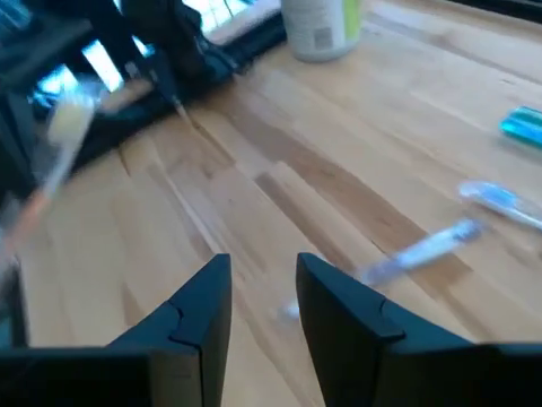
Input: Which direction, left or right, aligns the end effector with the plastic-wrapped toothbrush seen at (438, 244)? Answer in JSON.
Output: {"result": "right"}
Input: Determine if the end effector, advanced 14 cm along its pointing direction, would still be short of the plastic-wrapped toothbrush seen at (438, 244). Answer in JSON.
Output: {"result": true}
